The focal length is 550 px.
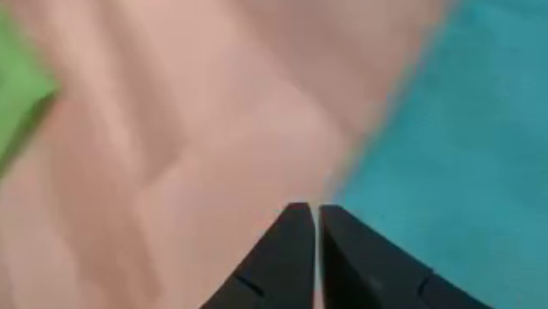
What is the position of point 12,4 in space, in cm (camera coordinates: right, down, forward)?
(-18.3, -10.5, 38.0)

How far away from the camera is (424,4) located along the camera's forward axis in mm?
209

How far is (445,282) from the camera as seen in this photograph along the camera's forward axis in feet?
0.241

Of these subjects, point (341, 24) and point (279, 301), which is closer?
point (279, 301)

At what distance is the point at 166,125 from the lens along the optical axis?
0.860 ft

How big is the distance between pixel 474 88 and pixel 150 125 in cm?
15.1

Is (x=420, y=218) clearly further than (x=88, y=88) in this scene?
No

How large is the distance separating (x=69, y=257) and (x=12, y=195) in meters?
0.069

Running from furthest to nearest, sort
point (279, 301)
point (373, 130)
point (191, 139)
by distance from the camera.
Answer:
point (191, 139), point (373, 130), point (279, 301)

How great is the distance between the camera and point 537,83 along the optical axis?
178 mm

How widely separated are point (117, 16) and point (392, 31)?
0.170m

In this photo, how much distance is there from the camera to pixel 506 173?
0.573 ft

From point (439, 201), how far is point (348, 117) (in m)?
0.049

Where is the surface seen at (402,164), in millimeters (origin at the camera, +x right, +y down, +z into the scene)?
(45, 3, 194)

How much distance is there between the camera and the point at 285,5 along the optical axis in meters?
0.246

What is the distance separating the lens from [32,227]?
0.953 feet

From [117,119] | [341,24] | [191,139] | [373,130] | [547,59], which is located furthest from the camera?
[117,119]

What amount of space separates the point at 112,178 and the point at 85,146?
3.2 cm

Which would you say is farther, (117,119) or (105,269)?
(117,119)

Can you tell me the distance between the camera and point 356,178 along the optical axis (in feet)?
0.662

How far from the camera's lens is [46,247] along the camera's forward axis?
280mm

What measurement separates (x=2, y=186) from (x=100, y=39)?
4.00 inches

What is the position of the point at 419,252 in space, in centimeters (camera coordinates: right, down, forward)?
(4.8, 3.2, 18.2)
